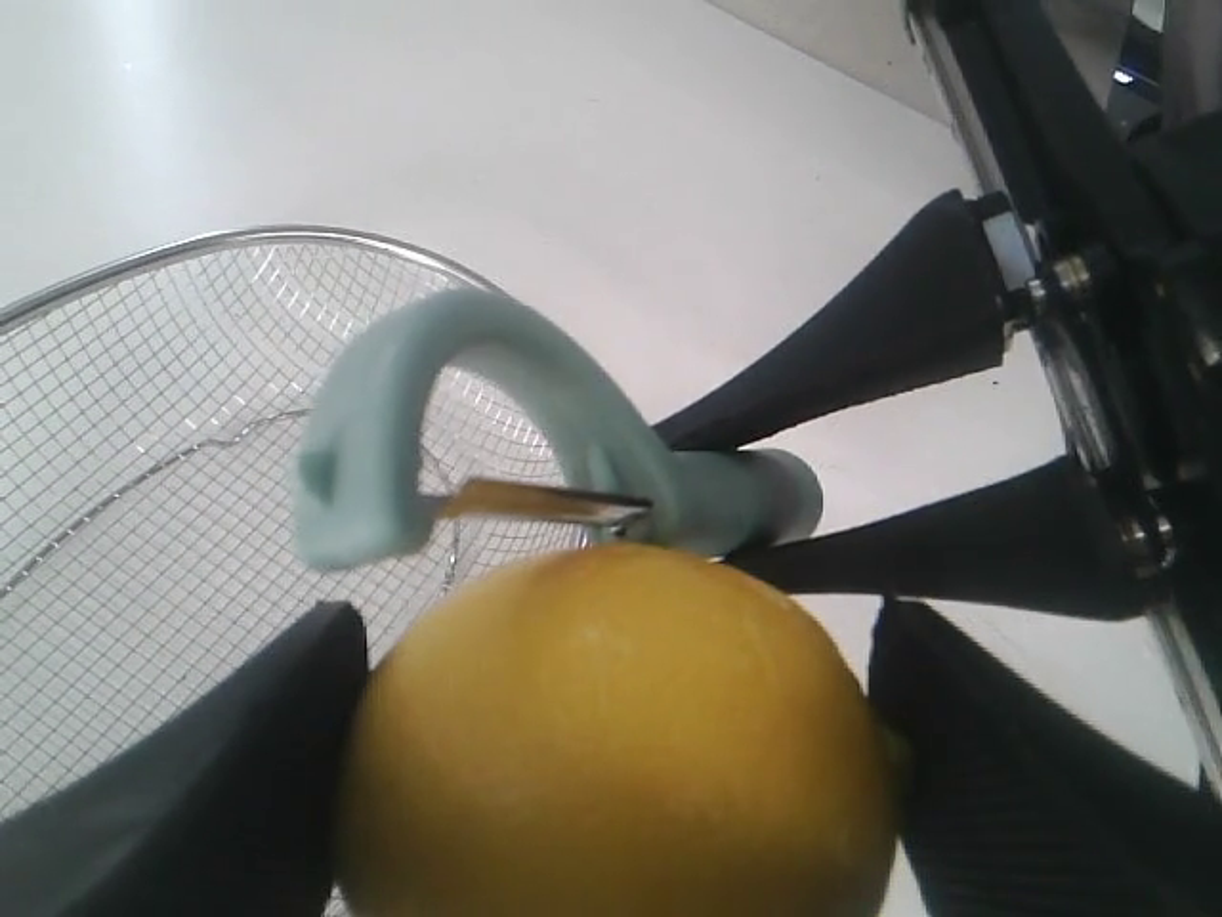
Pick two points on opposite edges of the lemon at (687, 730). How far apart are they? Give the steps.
True span ≈ 5.6 cm
Edges: (354, 730), (879, 730)
Span in pixels = 879 - 354 = 525 px
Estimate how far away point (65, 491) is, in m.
0.33
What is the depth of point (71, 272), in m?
0.41
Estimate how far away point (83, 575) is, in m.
0.32
